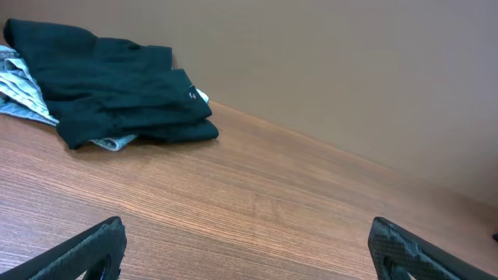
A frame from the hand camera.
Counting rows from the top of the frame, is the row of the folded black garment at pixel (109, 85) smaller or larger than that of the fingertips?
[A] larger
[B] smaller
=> [B] smaller
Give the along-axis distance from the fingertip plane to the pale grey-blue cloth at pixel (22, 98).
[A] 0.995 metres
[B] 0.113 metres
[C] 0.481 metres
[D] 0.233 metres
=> [D] 0.233 metres
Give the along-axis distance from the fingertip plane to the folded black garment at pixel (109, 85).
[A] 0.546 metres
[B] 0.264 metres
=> [B] 0.264 metres
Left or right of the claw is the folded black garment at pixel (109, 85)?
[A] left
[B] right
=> [A] left
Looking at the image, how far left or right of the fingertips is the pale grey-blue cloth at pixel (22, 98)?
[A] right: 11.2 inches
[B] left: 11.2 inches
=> [B] left: 11.2 inches
